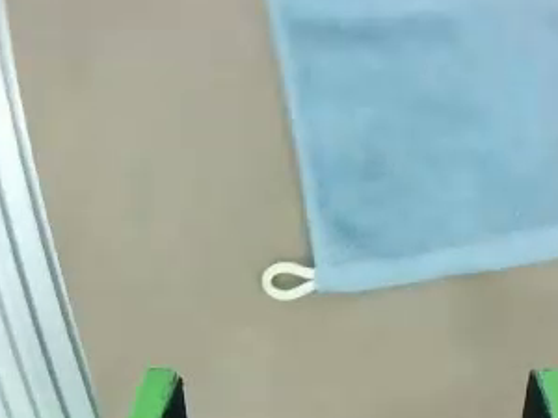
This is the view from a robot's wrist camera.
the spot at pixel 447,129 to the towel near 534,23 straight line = 81 mm
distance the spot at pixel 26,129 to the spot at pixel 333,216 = 193 mm
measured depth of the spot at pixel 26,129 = 392 mm
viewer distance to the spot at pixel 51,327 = 554 mm
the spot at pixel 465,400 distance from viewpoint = 385 mm
